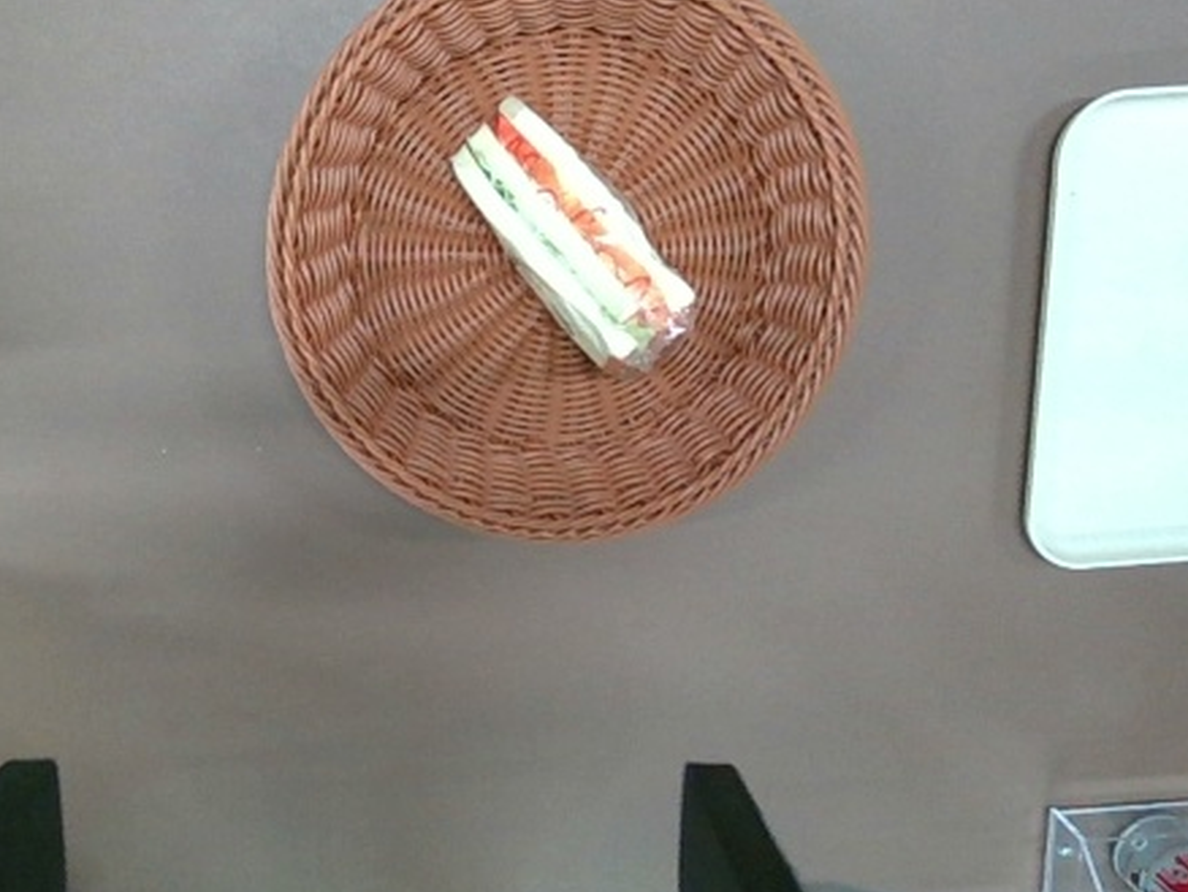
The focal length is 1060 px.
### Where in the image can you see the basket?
column 394, row 361

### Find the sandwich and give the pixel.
column 576, row 231

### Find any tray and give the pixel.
column 1183, row 318

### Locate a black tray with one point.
I'd need a view that shows the black tray, and this one doesn't.

